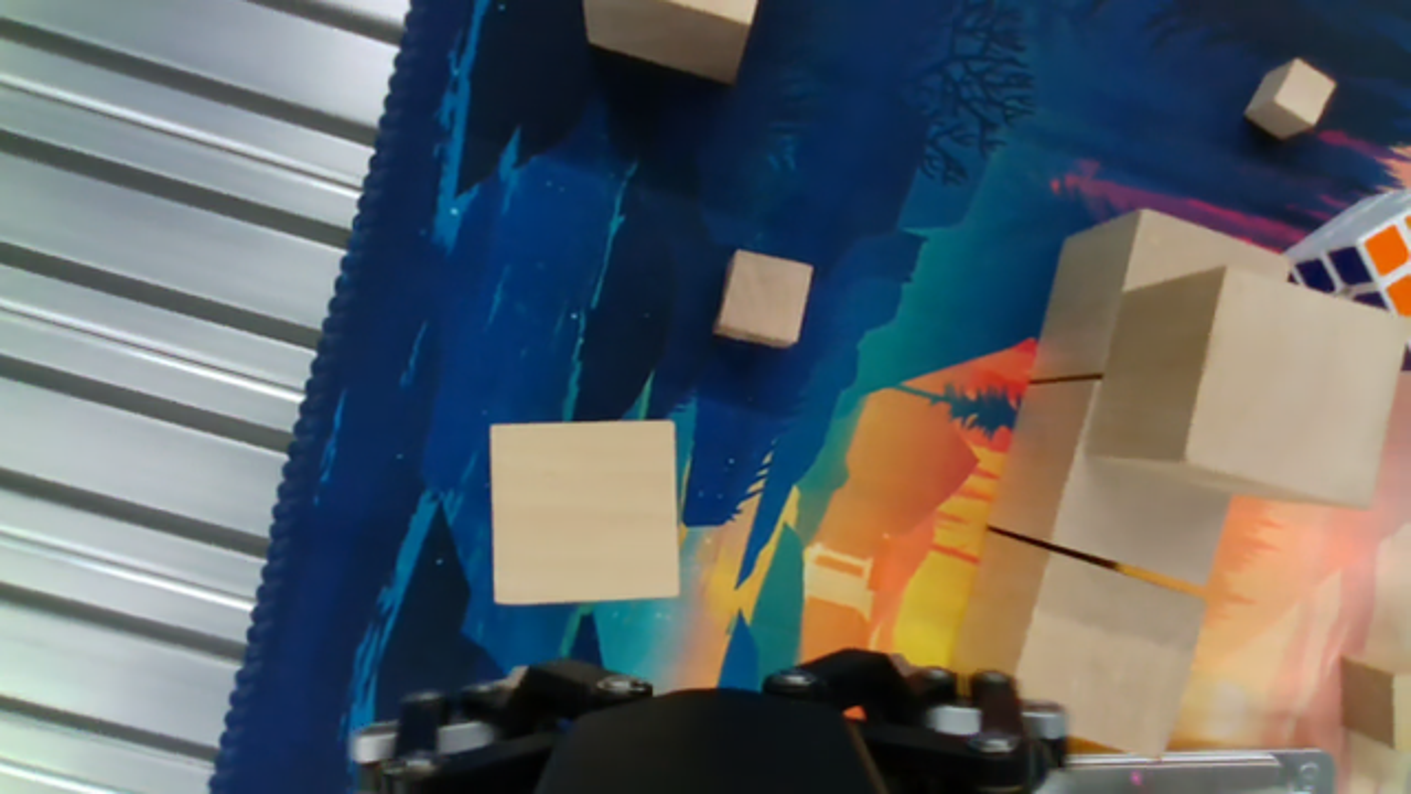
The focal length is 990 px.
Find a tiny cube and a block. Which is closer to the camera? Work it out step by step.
Tiny cube: pixel (766, 283), depth ≈ 36.6 cm
Block: pixel (580, 473), depth ≈ 32.9 cm
Depths: 32.9 < 36.6
Closer: block
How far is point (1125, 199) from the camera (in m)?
0.409
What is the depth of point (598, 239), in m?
0.389
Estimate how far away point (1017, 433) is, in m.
0.401
